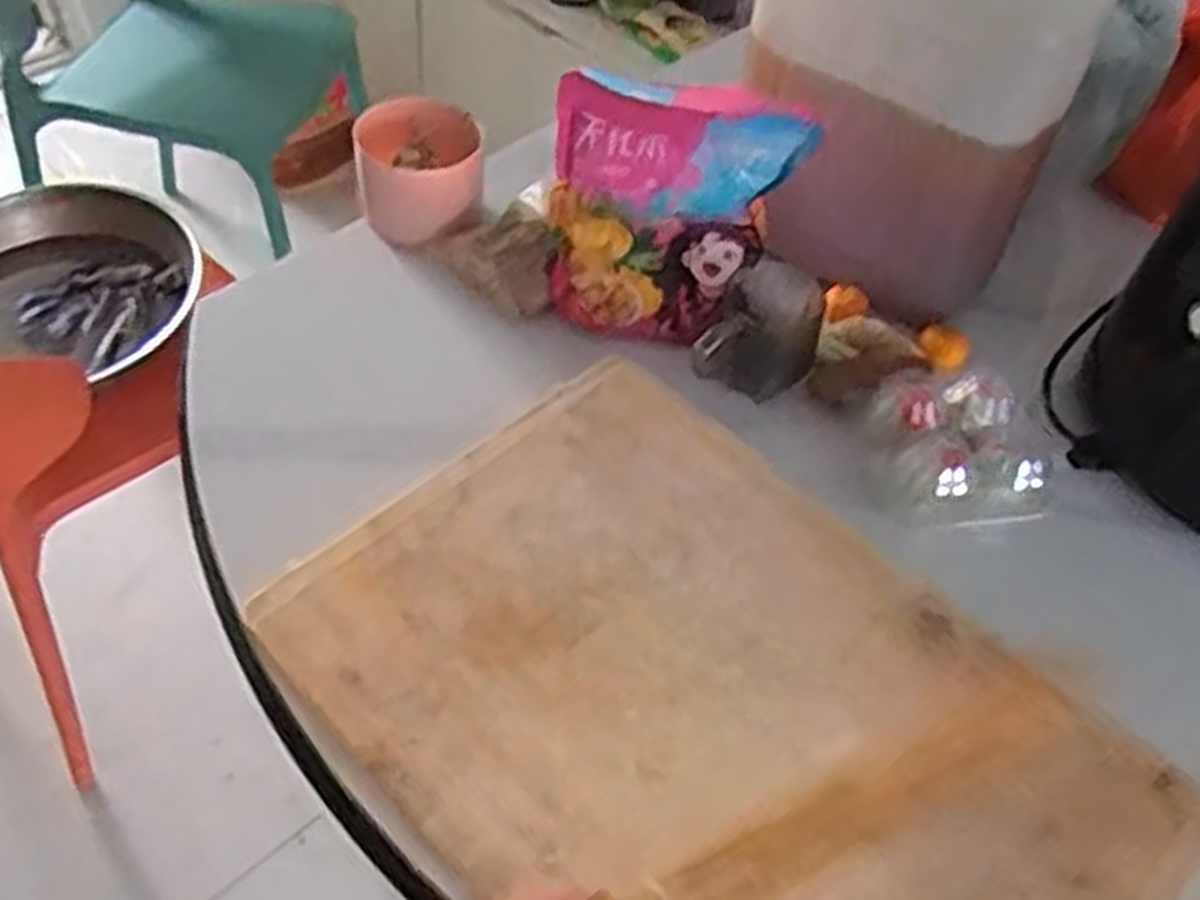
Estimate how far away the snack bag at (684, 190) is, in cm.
80.1
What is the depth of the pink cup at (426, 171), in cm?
93.5
